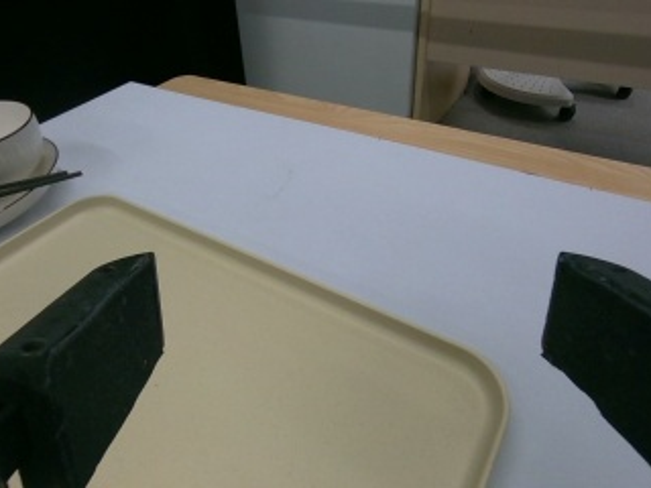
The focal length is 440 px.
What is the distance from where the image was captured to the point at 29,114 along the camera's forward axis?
396 millimetres

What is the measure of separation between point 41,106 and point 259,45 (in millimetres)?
802

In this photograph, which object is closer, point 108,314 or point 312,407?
point 108,314

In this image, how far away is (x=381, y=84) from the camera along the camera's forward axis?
1497 millimetres

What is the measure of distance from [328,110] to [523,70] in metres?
0.99

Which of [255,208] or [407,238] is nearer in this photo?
[407,238]

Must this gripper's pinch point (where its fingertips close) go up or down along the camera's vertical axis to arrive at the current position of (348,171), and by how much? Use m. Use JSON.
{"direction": "up", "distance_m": 0.075}

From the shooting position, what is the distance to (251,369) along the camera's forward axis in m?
0.26

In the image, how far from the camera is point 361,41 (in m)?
1.44

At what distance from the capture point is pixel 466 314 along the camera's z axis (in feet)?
0.94

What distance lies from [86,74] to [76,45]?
7.2 centimetres

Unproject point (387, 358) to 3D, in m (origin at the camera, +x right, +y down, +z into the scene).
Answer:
(0.036, 0.067, 0.260)

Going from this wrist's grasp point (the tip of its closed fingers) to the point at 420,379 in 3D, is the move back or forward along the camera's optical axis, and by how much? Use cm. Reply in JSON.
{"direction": "forward", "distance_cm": 13.7}

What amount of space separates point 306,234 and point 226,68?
4.483ft

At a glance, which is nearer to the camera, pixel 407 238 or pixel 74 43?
pixel 407 238

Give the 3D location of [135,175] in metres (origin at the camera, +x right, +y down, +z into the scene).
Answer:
(-0.189, -0.068, 0.433)

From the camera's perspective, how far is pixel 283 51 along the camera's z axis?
1579mm

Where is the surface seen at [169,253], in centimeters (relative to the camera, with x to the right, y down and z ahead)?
(-12.1, 0.7, 34.0)

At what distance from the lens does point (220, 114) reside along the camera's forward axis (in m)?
0.53

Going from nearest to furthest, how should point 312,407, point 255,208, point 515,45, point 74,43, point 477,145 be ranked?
point 312,407 < point 255,208 < point 477,145 < point 74,43 < point 515,45

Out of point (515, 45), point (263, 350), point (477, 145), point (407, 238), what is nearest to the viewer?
point (263, 350)

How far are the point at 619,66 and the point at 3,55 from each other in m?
1.52

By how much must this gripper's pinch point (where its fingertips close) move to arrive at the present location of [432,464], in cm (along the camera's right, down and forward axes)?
(4.6, 10.0, 10.2)

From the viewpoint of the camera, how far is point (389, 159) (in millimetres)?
434

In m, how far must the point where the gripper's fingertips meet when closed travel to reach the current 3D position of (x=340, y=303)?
0.18

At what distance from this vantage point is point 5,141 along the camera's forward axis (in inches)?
14.04

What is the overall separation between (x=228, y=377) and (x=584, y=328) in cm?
21.0
